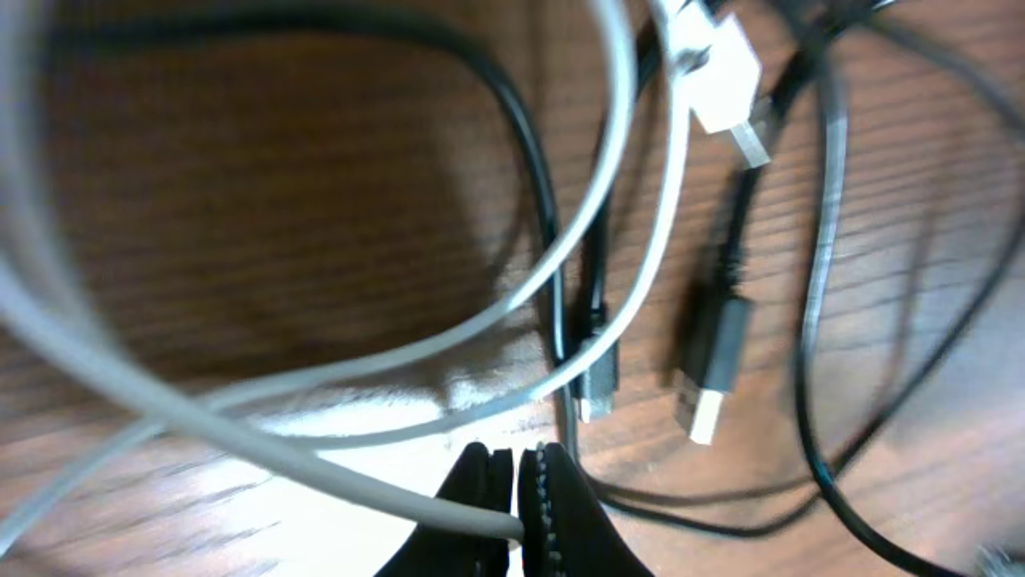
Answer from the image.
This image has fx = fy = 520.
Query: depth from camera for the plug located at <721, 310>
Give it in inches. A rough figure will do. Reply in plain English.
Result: Relative to the camera, the plug located at <721, 310> sits at a depth of 5 in.
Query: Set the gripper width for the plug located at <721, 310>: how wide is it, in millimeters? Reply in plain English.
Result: To grasp the plug located at <721, 310>, the gripper must open about 13 mm.
